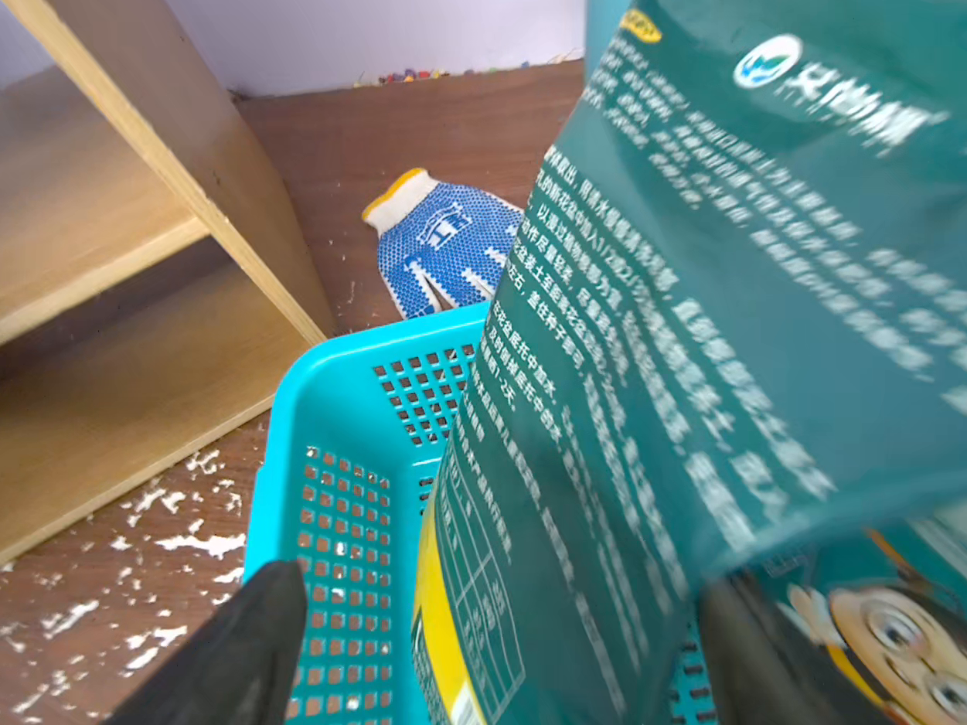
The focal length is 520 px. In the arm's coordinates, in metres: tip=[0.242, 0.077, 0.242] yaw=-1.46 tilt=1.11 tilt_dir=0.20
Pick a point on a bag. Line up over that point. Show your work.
Bag: pixel (867, 281)
Going straight down, the gripper lands at: (567, 680)
Gap right in the image: about 0.064 m
Gap up in the image: about 0.033 m
Image right, in the arm's axes = (cos(yaw), sin(yaw)) = (cos(-1.46), sin(-1.46)) = (0.111, -0.994)
Image up, in the arm's axes = (-sin(yaw), cos(yaw)) = (0.994, 0.111)
Move = gap right * image right + gap up * image up = 0.064 * (0.111, -0.994) + 0.033 * (0.994, 0.111) = (0.040, -0.060) m
Goal = tip + move = (0.242, 0.077) + (0.040, -0.060) = (0.282, 0.017) m
Distance to move = sqrt(0.040^2 + (-0.060)^2) = 0.072 m
Lined up to begin with (within 0.02 m)? 0.072 >= 0.02, so no
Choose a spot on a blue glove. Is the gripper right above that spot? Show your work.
Blue glove: pixel (444, 226)
Going straight down, the gripper lands at: (567, 680)
Gap right in the image: about -0.083 m
Gap up in the image: about 0.313 m
Image right, in the arm's axes = (cos(yaw), sin(yaw)) = (cos(-1.46), sin(-1.46)) = (0.111, -0.994)
Image up, in the arm's axes = (-sin(yaw), cos(yaw)) = (0.994, 0.111)
Move = gap right * image right + gap up * image up = -0.083 * (0.111, -0.994) + 0.313 * (0.994, 0.111) = (0.302, 0.117) m
Goal = tip + move = (0.242, 0.077) + (0.302, 0.117) = (0.544, 0.194) m
Distance to move = sqrt(0.302^2 + 0.117^2) = 0.324 m
Lined up (within 0.02 m)? 0.324 >= 0.02, so no
